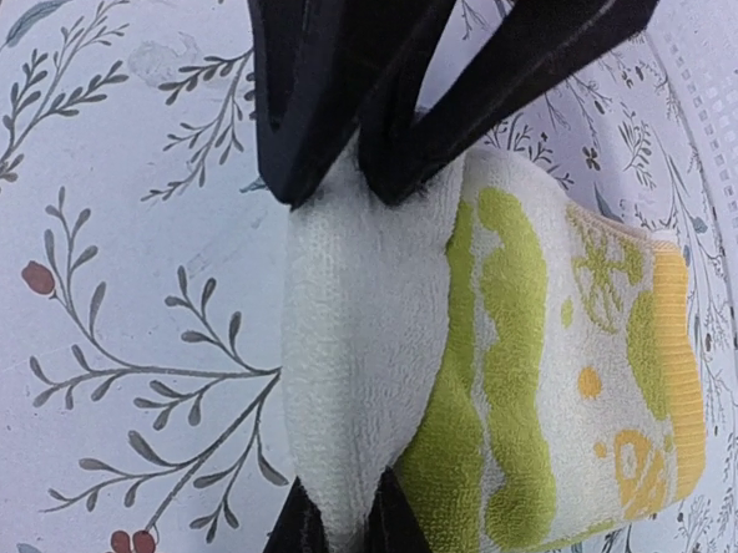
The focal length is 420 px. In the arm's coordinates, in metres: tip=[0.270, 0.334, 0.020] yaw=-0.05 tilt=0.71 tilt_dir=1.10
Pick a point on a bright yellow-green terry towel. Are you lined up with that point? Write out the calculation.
Bright yellow-green terry towel: pixel (561, 431)
Going straight down, the gripper lands at: (346, 484)
Offset right in the image ≈ 0.063 m
Offset up in the image ≈ 0.005 m
Image right, in the arm's axes = (cos(yaw), sin(yaw)) = (cos(-0.05), sin(-0.05)) = (0.999, -0.050)
Image up, in the arm's axes = (-sin(yaw), cos(yaw)) = (0.050, 0.999)
Move = offset right × image right + offset up × image up = 0.063 × (0.999, -0.050) + 0.005 × (0.050, 0.999) = (0.063, 0.002) m
Goal = tip + move = (0.270, 0.334) + (0.063, 0.002) = (0.333, 0.336) m
Length of the move = √(0.063² + 0.002²) = 0.063 m
Lined up (within 0.02 m)? 0.063 ≥ 0.02, so no
